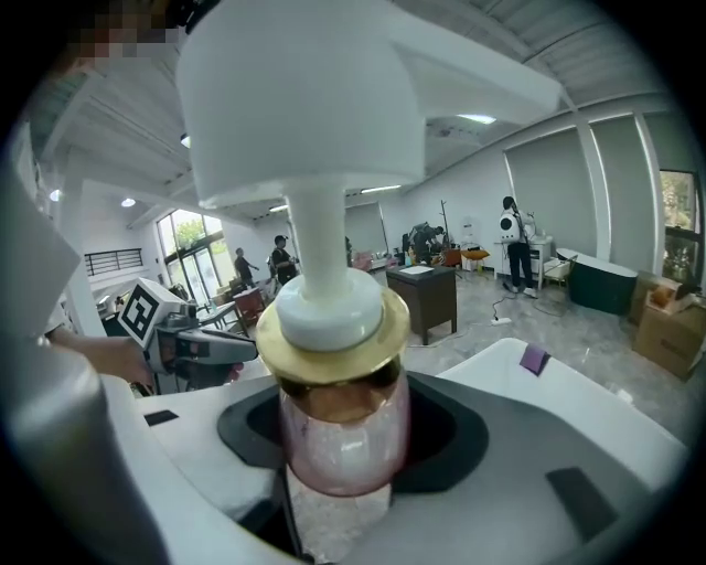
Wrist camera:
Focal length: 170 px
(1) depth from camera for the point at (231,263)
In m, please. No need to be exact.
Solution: 5.1
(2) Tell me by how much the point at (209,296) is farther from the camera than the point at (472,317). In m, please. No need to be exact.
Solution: 3.1
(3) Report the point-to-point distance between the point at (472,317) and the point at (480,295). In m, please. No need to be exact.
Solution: 0.8
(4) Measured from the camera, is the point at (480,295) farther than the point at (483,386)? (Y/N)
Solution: Y
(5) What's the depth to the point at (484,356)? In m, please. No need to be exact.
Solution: 0.7
